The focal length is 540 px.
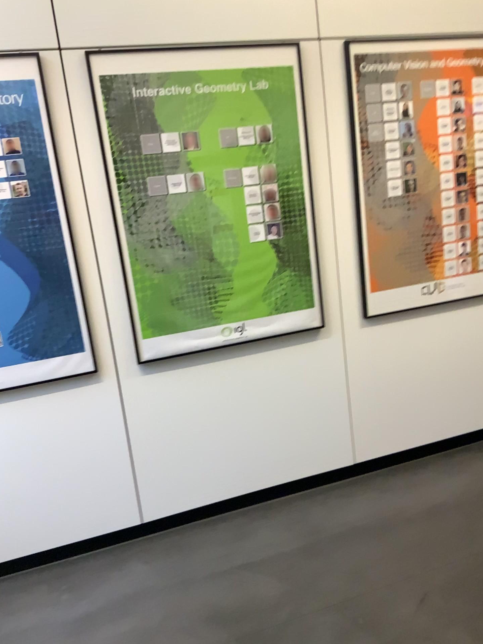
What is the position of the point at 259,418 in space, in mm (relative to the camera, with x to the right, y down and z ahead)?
(88, 469, 2630)

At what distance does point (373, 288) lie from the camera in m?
2.67

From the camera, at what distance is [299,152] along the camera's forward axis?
243 centimetres

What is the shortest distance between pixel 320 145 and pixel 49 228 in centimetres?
125

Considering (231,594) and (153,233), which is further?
(153,233)

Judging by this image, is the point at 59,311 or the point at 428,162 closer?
the point at 59,311

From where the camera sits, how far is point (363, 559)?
2.18 m

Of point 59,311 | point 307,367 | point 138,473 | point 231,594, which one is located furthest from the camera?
point 307,367

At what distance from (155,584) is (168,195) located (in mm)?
1606

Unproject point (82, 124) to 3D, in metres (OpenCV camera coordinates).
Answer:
(-0.64, -0.80, 2.16)

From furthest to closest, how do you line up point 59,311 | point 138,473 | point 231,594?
1. point 138,473
2. point 59,311
3. point 231,594

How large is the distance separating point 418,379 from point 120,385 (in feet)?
5.10

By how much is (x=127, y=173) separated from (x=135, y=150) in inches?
3.9

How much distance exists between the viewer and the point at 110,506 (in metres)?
2.48

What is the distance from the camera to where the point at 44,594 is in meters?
2.21

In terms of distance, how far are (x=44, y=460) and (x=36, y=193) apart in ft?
3.75

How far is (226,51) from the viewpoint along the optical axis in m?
2.25

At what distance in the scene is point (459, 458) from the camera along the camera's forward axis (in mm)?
2858

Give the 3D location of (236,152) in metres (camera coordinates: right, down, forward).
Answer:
(-0.02, -0.74, 2.34)

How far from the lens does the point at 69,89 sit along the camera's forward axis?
2.12m

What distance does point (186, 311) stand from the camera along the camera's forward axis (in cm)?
241

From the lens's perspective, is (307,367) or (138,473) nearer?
(138,473)

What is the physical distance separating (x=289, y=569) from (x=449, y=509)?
796mm
